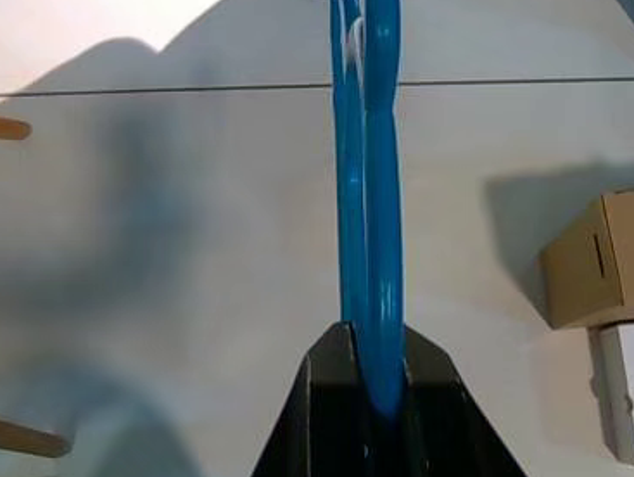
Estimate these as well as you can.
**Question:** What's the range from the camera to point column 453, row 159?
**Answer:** 71.0 cm

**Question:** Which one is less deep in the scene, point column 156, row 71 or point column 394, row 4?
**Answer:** point column 394, row 4

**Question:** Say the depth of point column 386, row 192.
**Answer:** 7.6 cm

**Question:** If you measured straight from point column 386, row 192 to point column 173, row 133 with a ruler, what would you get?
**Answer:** 69.7 cm

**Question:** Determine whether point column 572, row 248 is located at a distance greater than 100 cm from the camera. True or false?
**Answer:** false

